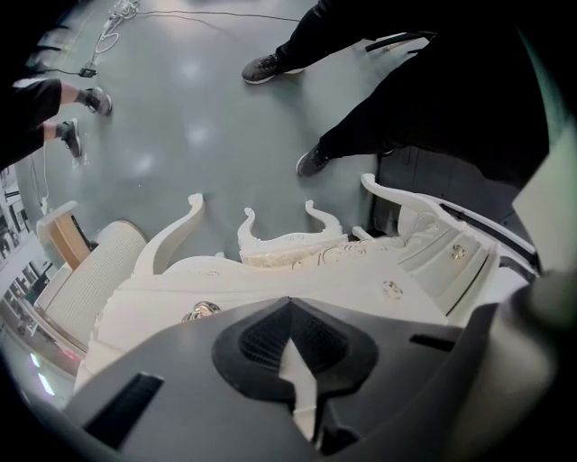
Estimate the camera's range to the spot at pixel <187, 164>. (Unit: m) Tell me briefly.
Roughly 0.541 metres from the viewpoint.
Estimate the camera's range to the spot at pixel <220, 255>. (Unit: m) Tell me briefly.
Roughly 0.833 metres from the viewpoint.
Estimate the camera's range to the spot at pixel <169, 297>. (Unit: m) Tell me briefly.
Roughly 0.148 metres from the viewpoint.
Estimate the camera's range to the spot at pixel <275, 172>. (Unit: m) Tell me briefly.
Roughly 0.662 metres from the viewpoint.
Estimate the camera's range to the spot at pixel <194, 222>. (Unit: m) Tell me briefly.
Roughly 0.483 metres from the viewpoint.
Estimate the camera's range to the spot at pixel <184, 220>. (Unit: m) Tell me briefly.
Roughly 0.431 metres from the viewpoint.
